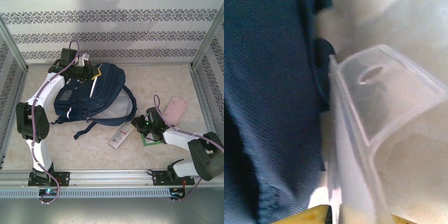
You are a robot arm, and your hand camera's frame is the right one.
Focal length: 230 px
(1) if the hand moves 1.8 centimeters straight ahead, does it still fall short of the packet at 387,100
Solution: Yes
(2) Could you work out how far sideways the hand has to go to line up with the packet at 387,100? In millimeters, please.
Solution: right by 22
